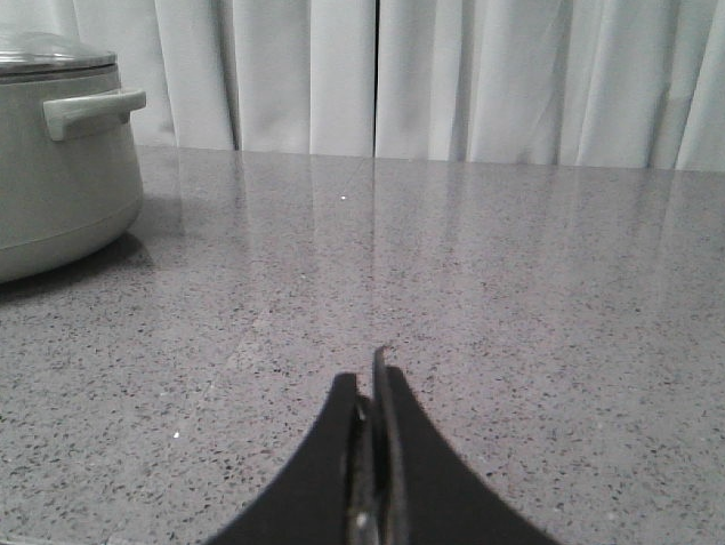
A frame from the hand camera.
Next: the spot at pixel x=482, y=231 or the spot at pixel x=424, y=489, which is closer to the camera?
the spot at pixel x=424, y=489
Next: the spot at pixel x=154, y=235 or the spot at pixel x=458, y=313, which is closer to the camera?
the spot at pixel x=458, y=313
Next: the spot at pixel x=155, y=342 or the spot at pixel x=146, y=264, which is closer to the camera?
the spot at pixel x=155, y=342
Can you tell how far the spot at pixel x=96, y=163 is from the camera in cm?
roughly 38.1 cm
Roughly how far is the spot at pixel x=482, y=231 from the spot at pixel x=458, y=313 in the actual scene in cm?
roughly 16.2 cm
